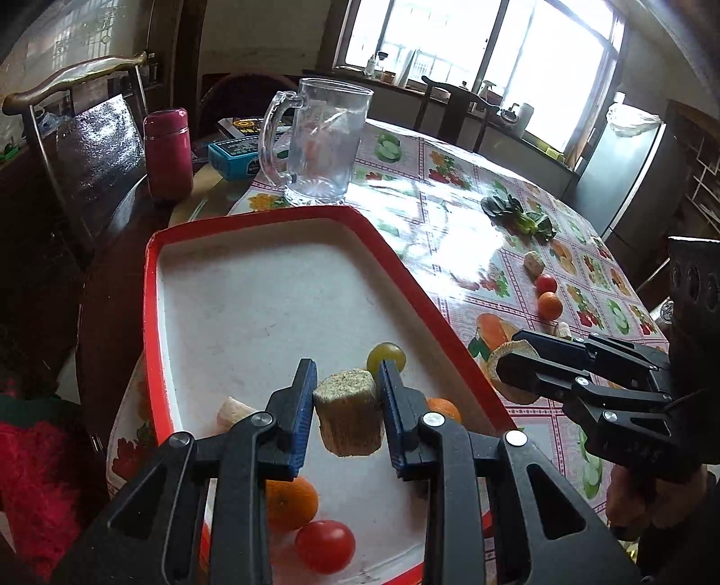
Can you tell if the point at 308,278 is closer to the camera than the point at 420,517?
No
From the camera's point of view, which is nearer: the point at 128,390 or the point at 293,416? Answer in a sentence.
Out of the point at 128,390 and the point at 293,416, closest to the camera is the point at 293,416.
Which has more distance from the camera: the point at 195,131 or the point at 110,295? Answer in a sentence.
Between the point at 110,295 and the point at 195,131, the object deeper in the scene is the point at 195,131.
